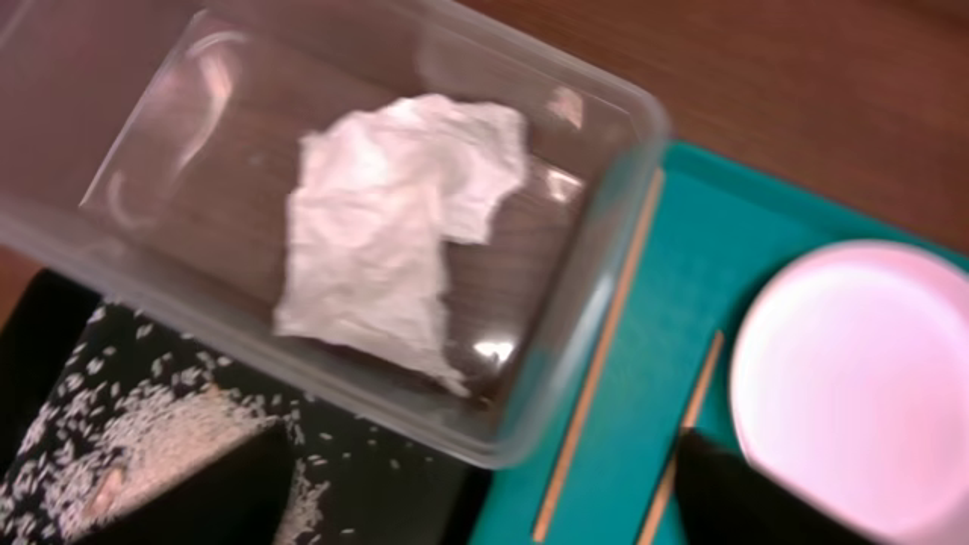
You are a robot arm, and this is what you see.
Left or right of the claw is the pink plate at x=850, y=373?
Right.
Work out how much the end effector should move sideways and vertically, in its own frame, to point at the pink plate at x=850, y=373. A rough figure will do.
Right: 23 cm / down: 12 cm.
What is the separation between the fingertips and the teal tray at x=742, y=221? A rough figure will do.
29 cm.
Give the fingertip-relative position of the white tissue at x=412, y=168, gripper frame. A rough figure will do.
Left: 4 cm / up: 0 cm / forward: 20 cm.
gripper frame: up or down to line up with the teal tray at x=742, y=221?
Down.
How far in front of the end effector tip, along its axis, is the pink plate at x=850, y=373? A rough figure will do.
18 cm.
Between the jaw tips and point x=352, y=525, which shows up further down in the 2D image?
Point x=352, y=525.
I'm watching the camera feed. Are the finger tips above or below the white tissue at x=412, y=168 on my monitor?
Below.
